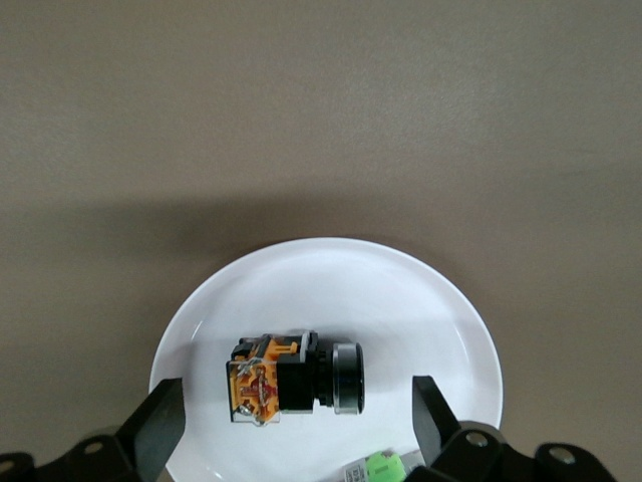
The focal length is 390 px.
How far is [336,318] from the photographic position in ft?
0.690

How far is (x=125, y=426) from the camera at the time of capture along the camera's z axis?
11.5 centimetres

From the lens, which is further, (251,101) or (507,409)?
(507,409)

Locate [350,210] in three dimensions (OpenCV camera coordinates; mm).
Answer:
(14, -17, 203)

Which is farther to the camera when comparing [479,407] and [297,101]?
[479,407]

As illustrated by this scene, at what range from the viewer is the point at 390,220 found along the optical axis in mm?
205

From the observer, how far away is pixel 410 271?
19.8cm

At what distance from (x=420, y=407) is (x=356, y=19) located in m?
0.173

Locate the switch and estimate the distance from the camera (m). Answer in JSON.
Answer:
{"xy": [296, 375], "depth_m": 0.185}

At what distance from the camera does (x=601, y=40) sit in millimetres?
190

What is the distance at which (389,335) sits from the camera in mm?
213

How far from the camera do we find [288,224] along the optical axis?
20.4 cm

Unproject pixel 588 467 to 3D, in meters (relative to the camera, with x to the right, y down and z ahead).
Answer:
(0.063, 0.053, 0.091)

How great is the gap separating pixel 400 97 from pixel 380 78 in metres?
0.014

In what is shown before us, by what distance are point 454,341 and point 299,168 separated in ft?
0.410

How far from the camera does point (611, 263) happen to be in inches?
8.34

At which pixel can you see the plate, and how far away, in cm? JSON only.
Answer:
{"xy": [401, 292], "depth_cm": 20.4}

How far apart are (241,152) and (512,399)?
208mm
